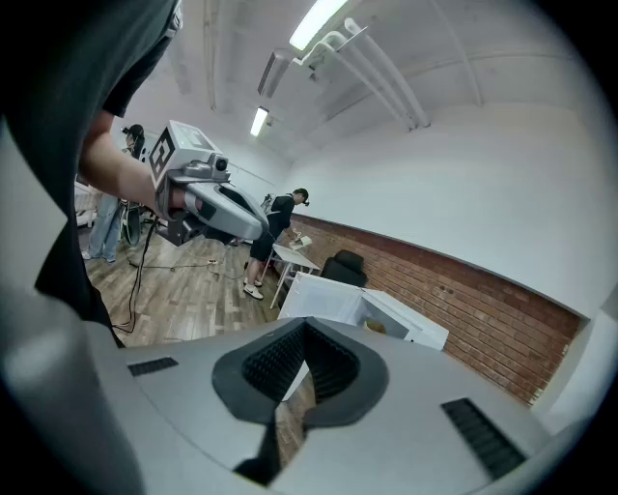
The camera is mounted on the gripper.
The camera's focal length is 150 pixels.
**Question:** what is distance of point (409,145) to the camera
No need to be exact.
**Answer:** Point (409,145) has a depth from the camera of 122 cm.

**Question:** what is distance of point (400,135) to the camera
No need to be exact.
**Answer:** Point (400,135) has a depth from the camera of 135 cm.

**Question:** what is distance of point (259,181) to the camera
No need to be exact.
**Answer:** Point (259,181) has a depth from the camera of 386 cm.

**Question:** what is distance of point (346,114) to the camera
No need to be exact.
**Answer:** Point (346,114) has a depth from the camera of 182 cm.

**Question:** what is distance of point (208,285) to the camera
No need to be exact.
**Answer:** Point (208,285) has a depth from the camera of 163 cm.

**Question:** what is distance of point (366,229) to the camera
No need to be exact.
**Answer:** Point (366,229) has a depth from the camera of 145 cm.

